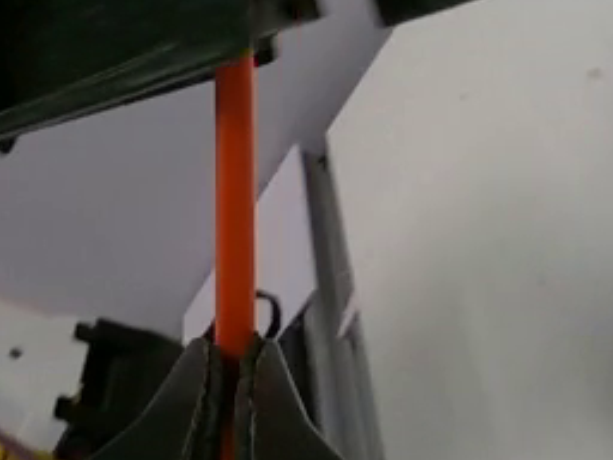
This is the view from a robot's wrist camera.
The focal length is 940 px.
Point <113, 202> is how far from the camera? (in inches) Maybe 32.7 inches.
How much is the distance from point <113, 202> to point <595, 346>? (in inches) Straight line: 21.1 inches.
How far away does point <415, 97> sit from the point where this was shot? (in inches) Depth: 24.9 inches.
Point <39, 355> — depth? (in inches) Around 20.1 inches.
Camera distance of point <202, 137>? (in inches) It's about 31.5 inches away.
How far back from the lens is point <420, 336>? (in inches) It's 20.1 inches away.
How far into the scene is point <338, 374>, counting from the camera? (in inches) Point <338, 374> sits about 23.1 inches away.
